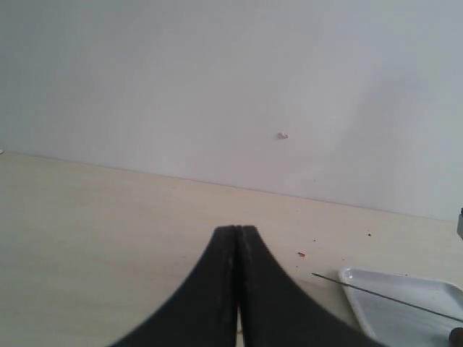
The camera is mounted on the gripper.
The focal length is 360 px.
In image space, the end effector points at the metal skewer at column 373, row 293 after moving down.
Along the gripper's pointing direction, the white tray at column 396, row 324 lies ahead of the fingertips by 23.4 centimeters.
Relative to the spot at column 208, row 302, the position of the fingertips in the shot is higher.
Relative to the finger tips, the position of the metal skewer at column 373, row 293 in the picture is lower.
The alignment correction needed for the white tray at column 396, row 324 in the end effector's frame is 19.8 centimeters right and 26.9 centimeters down.
